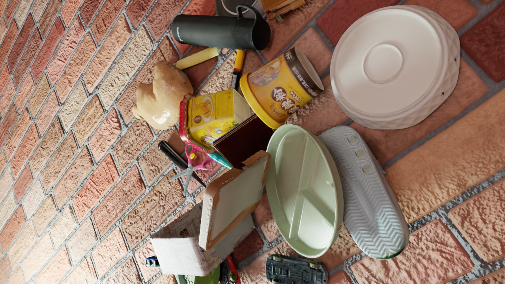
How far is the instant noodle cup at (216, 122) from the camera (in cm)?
75.3
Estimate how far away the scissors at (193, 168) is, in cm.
83.6
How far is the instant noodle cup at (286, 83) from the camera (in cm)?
66.1
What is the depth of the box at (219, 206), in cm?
68.0
